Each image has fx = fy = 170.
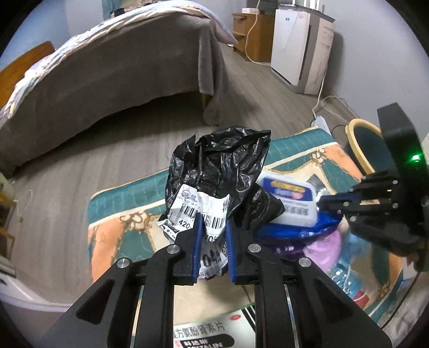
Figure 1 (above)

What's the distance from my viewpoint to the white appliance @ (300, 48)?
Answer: 626 mm
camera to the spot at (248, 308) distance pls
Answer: 109 mm
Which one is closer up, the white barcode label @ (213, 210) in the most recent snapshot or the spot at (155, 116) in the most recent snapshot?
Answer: the white barcode label @ (213, 210) in the most recent snapshot
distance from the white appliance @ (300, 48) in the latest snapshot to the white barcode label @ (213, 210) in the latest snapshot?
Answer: 1029 mm
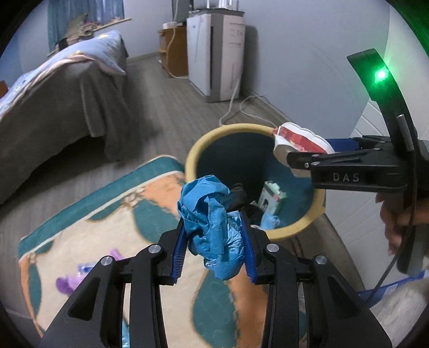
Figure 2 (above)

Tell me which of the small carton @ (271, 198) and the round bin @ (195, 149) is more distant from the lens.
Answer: the small carton
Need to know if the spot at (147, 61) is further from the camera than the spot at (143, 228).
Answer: yes
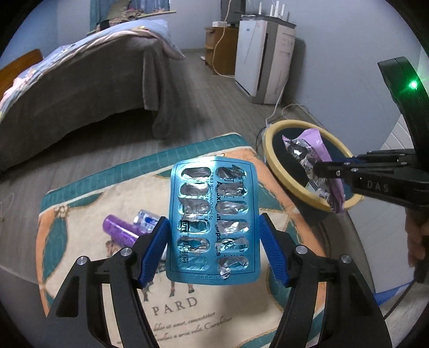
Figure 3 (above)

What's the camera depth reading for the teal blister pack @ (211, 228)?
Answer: 110 mm
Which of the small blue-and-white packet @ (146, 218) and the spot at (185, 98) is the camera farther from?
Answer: the spot at (185, 98)
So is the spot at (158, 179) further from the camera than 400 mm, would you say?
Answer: no
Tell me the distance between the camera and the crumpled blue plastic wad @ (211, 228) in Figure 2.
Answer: 87 mm
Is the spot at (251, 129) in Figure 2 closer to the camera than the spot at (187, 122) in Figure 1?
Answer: yes
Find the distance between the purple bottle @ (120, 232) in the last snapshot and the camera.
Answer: 192 mm
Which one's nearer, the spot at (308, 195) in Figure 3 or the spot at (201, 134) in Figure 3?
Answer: the spot at (308, 195) in Figure 3
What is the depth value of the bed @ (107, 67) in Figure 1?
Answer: 423 mm
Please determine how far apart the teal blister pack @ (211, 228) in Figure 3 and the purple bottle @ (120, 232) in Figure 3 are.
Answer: 158 mm
